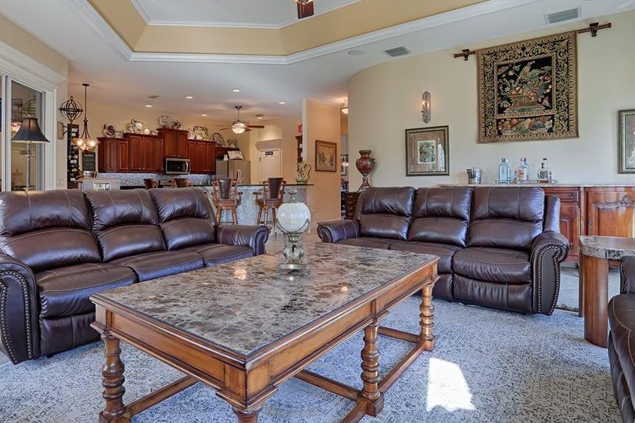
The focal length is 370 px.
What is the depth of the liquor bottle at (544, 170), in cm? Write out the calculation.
Edge pixels: (544, 158), (544, 183)
Real size: about 32.5 cm
Apparent size = 183 - 158 = 25 px
Distance from the camera = focal length * real size / apparent size = 370 * 32.5 / 25 = 481.0 cm
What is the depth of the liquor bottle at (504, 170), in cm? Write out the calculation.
Edge pixels: (504, 158), (504, 183)
Real size: about 34.6 cm
Apparent size = 183 - 158 = 25 px
Distance from the camera = focal length * real size / apparent size = 370 * 34.6 / 25 = 512.1 cm
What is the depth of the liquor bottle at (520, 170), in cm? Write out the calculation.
Edge pixels: (521, 158), (520, 183)
Real size: about 33.1 cm
Apparent size = sqrt((521 - 520)^2 + (183 - 158)^2) = 25 px
Distance from the camera = focal length * real size / apparent size = 370 * 33.1 / 25 = 489.9 cm
